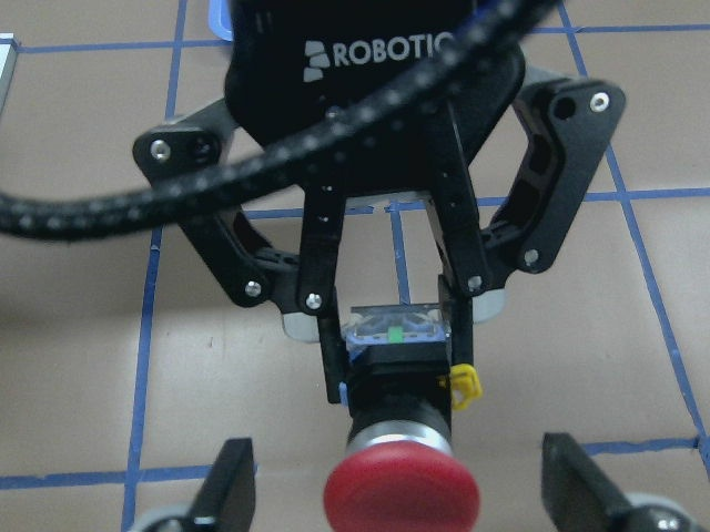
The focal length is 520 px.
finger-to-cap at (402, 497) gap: 0.04 m
